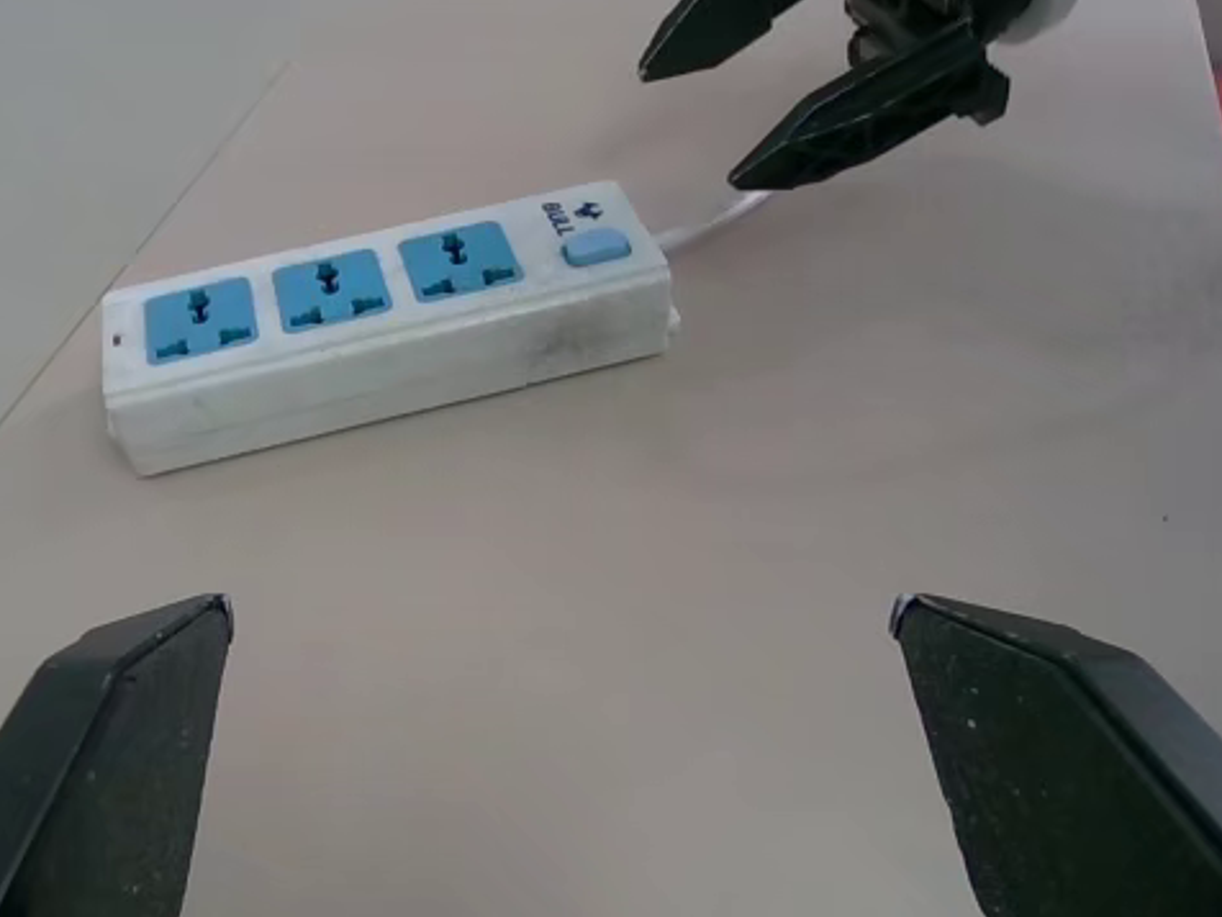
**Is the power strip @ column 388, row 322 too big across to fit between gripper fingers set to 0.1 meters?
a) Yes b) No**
b) No

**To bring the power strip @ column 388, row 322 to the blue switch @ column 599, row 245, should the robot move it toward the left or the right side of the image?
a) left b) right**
b) right

